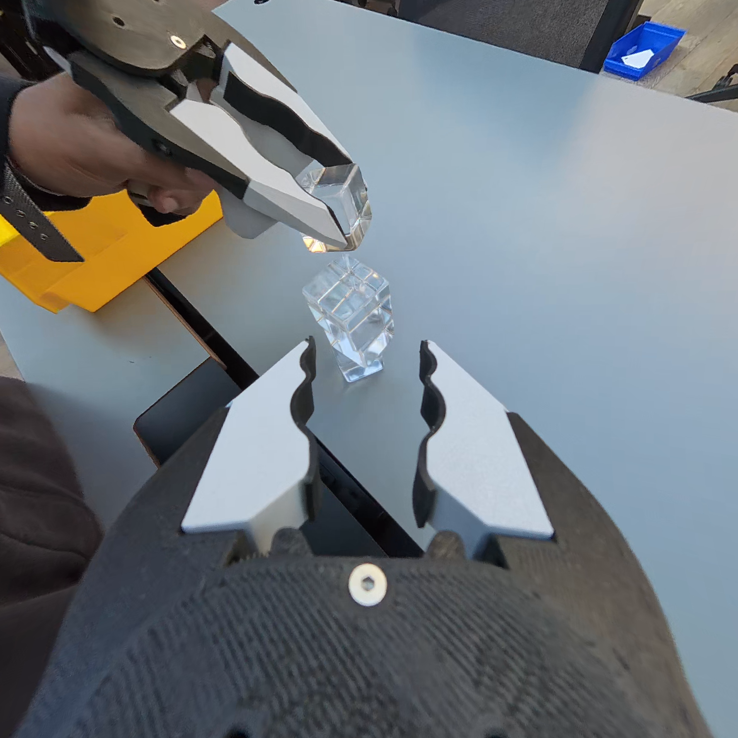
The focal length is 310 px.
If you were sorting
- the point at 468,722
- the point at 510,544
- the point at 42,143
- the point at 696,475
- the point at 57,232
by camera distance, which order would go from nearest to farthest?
the point at 468,722 → the point at 510,544 → the point at 42,143 → the point at 57,232 → the point at 696,475

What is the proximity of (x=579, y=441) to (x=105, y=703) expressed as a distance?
0.280 m

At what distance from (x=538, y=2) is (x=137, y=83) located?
0.639m

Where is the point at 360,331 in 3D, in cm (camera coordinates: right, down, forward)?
(-0.5, -2.3, 19.2)

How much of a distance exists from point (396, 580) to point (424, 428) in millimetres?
213

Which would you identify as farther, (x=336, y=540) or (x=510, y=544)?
(x=336, y=540)

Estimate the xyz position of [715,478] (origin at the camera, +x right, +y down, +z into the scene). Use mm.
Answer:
(243, 77, 218)

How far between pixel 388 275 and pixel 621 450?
0.250m

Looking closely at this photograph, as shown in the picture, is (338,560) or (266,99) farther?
(266,99)

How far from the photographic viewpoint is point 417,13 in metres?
0.610

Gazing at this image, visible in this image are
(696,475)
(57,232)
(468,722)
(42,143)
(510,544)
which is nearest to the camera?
(468,722)

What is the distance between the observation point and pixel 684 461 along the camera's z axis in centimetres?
22.4

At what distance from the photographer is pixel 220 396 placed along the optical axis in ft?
0.965

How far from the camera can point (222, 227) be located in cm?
38.7

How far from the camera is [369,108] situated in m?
0.447

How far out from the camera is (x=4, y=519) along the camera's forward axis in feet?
0.659

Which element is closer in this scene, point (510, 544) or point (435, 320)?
point (510, 544)

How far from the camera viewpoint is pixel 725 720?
172 mm

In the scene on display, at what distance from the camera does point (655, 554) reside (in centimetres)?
20.5

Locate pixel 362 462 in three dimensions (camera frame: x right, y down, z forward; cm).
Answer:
(-0.6, 7.7, 25.4)

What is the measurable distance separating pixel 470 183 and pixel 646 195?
178mm

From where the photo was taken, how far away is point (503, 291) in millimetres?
301

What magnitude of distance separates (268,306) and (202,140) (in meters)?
0.191
